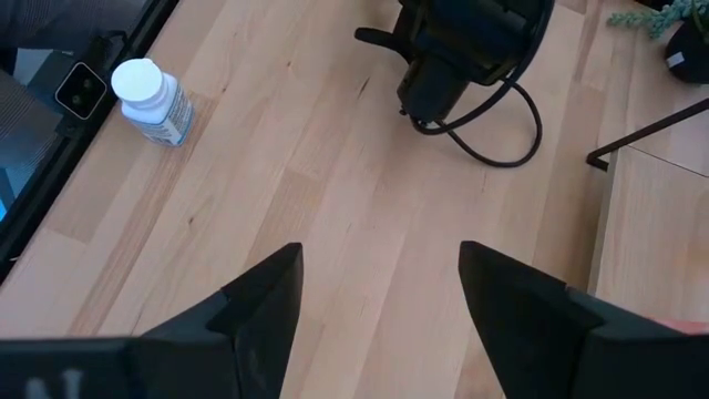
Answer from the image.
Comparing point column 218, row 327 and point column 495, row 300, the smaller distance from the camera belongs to point column 218, row 327.
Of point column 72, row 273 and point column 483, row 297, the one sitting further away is point column 72, row 273.
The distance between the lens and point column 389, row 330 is 35.5 centimeters.
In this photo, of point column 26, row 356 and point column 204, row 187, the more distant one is point column 204, row 187.
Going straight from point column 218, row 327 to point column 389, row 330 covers 31.9 centimeters.
